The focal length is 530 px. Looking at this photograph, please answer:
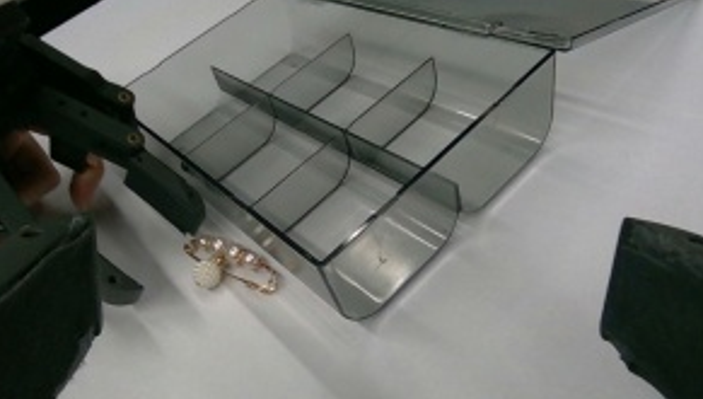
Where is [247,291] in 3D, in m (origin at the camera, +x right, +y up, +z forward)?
(-0.044, -0.038, 0.217)

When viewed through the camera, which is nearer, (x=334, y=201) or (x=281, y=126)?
(x=334, y=201)

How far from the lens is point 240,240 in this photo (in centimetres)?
23.7

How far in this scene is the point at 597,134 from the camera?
0.230 m

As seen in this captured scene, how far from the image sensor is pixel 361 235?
0.167 m

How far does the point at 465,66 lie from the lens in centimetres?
24.4

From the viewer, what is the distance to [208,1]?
1.458 ft

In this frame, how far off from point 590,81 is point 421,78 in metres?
0.077

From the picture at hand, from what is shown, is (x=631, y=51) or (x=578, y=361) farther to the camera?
(x=631, y=51)

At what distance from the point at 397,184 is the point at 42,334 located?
7.36 inches

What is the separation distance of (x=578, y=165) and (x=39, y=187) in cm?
25.1

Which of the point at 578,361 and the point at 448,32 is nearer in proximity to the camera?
the point at 578,361

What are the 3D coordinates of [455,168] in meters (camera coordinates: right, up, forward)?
(0.035, 0.011, 0.187)

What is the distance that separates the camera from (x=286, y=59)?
337 mm

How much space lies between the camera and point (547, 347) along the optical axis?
6.84 inches

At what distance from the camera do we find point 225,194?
19.4 cm

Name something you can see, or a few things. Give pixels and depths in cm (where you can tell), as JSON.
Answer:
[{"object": "box", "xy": [387, 252]}, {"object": "brooch", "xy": [233, 262], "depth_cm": 22.1}]

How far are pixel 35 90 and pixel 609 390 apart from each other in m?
0.243
